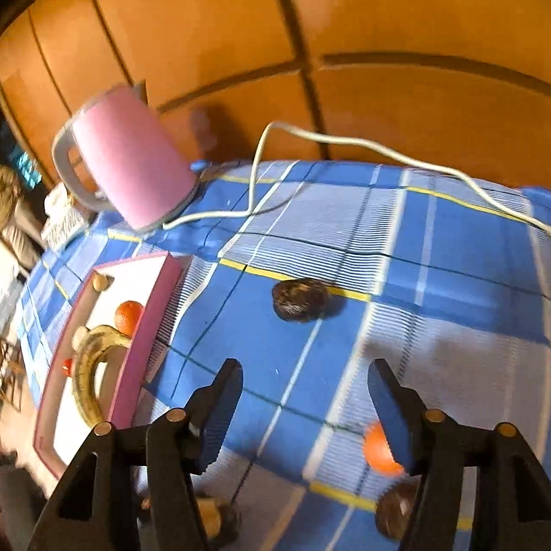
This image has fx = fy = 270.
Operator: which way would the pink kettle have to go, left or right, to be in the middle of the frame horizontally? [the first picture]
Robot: right
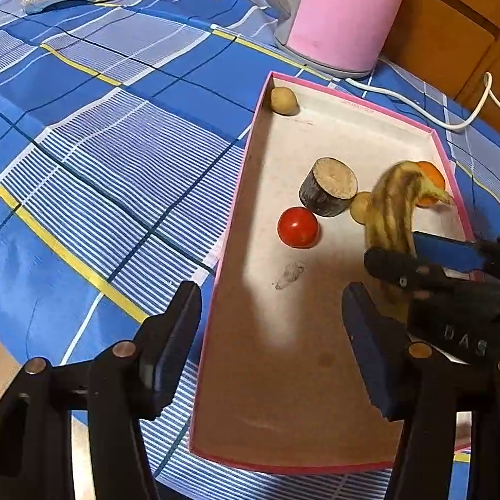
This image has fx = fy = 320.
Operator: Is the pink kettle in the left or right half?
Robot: right
